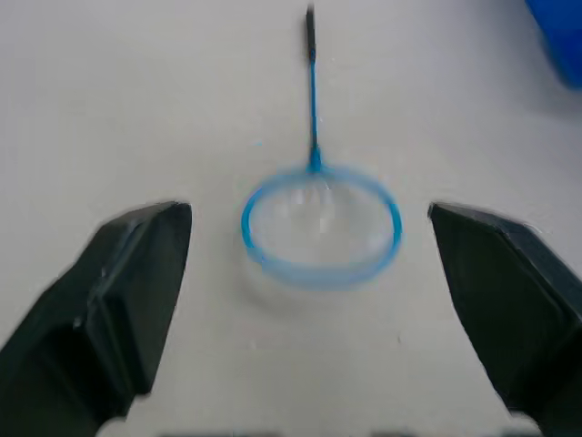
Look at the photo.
Question: I'd like the distance from the camera to pixel <543, 421>.
Answer: 0.06 metres, roughly.

Question: What's the z-distance of pixel <480, 355> from the camera?
Answer: I'd say 0.08 metres.

Question: How far off is pixel <297, 172> from whoever took this picture?
Answer: Its depth is about 0.18 metres.

